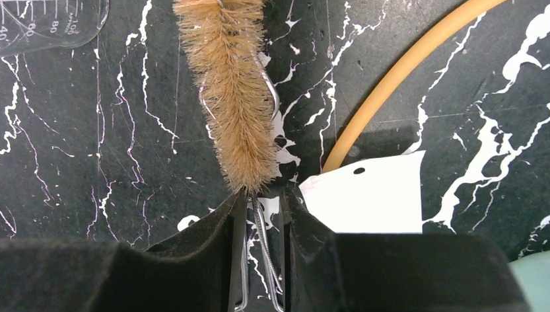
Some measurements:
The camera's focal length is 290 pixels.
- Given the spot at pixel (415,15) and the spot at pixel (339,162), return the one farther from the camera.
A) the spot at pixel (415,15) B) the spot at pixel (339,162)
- B
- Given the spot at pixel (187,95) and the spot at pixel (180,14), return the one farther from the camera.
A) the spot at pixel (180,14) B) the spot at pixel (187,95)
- B
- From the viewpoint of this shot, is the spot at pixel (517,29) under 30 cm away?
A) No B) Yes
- B
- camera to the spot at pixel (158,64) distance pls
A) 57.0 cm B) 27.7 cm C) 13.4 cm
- C
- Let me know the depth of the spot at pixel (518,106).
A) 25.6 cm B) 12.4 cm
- B
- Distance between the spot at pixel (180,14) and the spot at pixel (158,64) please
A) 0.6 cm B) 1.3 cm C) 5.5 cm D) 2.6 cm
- D
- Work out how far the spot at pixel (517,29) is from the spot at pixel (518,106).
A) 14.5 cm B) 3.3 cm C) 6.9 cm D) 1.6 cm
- B
